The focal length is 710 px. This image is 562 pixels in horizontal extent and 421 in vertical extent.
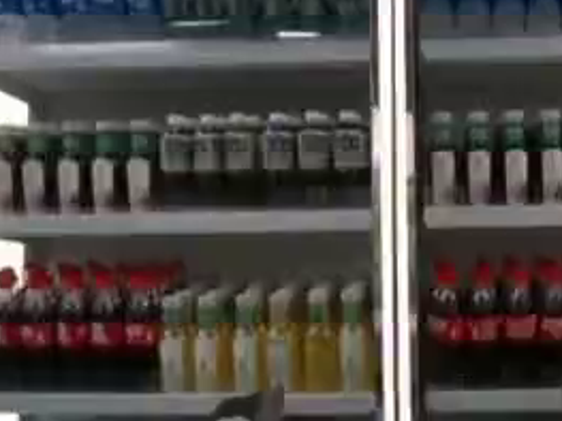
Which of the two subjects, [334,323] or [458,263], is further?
[458,263]

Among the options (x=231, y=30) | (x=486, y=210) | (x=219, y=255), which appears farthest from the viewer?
(x=219, y=255)

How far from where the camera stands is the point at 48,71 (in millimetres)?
1612

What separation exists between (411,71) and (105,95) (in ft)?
2.787

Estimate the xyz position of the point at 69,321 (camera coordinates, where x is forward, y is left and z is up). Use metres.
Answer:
(1.521, 0.419, -0.227)

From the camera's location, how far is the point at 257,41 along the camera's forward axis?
1508 mm

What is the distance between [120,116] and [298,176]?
0.589 m

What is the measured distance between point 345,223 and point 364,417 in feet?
1.520

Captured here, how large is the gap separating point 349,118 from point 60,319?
714mm

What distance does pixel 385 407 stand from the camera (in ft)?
4.112

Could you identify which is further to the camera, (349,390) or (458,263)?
(458,263)

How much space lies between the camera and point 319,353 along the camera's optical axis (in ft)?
4.608

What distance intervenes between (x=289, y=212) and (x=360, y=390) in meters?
0.377

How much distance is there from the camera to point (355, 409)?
1.372m

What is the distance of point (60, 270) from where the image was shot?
1.682 meters

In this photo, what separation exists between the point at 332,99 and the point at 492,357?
731mm

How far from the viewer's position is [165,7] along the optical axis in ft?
5.144

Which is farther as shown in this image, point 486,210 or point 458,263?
point 458,263

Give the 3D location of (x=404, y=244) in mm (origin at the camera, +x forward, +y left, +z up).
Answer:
(1255, -223, -61)

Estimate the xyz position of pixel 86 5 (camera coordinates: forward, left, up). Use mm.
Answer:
(1604, 396, 427)

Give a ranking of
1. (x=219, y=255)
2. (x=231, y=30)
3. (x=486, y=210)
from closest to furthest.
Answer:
(x=486, y=210) → (x=231, y=30) → (x=219, y=255)

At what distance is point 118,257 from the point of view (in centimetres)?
183.9

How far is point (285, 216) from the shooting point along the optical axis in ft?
4.686
